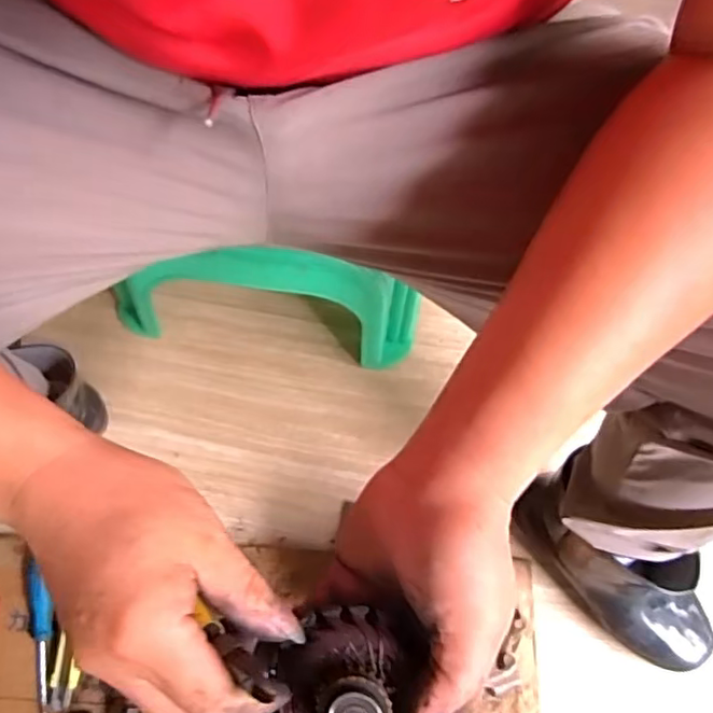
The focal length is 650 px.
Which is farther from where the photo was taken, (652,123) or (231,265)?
(231,265)

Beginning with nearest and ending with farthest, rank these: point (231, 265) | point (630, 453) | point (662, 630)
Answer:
point (630, 453), point (231, 265), point (662, 630)

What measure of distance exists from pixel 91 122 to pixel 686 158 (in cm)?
30.3

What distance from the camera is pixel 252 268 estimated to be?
2.020 ft

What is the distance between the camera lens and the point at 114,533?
228mm

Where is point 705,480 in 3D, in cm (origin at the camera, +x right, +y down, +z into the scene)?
(20.7, 7.7, 40.7)

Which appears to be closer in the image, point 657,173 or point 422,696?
point 422,696

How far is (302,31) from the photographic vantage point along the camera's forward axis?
0.925 feet

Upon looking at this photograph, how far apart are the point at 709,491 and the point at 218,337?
21.74 inches

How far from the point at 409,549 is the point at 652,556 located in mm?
398

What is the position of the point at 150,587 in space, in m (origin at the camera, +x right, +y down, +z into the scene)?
(-0.075, 0.084, 0.221)

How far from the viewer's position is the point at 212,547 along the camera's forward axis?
0.827 feet

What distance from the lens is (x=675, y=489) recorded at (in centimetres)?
43.3

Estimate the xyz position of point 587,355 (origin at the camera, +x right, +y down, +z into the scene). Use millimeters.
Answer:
(95, 1, 286)

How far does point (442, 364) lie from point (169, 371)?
0.33 metres

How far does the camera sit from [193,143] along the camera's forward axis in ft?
1.27

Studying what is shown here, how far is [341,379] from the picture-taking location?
31.15 inches

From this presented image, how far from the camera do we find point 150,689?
227 millimetres

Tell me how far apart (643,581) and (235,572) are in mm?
462

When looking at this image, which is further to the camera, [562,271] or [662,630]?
[662,630]

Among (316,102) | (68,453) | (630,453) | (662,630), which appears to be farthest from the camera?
(662,630)

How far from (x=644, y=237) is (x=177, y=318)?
0.61m

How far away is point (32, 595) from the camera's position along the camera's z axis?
0.65 metres
